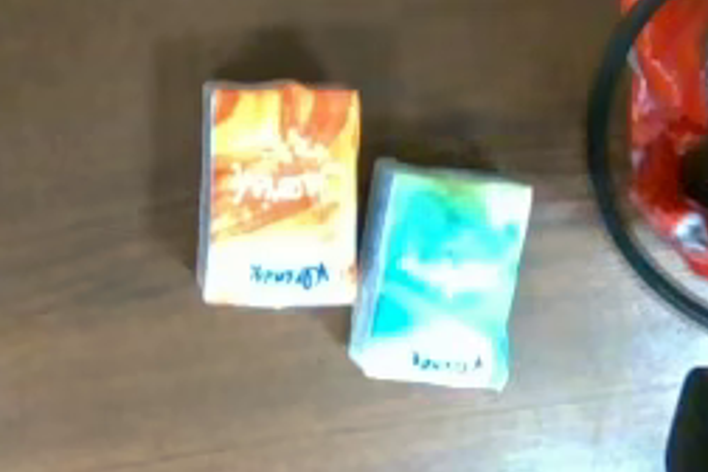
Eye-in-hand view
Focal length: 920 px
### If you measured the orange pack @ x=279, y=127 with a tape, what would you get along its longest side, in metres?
0.08

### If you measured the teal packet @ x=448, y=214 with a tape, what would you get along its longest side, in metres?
0.07

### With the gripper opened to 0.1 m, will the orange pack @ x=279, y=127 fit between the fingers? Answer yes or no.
Yes.

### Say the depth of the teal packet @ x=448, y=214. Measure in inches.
12

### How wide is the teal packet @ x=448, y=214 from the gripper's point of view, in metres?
0.05

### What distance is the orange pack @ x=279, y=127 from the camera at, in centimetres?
31

